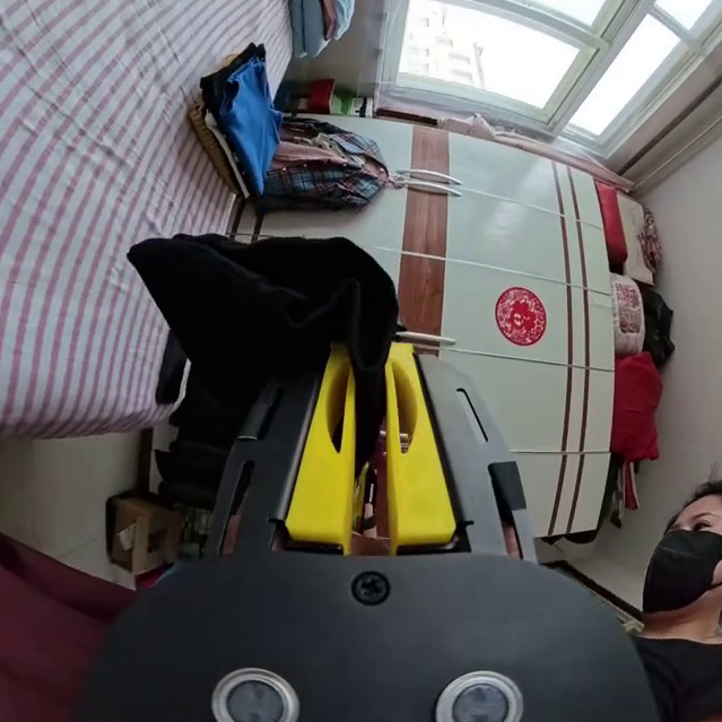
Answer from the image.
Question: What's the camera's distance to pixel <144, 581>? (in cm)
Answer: 116.6

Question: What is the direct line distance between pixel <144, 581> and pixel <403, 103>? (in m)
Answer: 3.508

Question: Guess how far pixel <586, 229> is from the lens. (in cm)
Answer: 179.8

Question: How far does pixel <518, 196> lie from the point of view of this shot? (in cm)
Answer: 176.6

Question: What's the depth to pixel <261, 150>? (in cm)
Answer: 74.9

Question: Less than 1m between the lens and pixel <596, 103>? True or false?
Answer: false

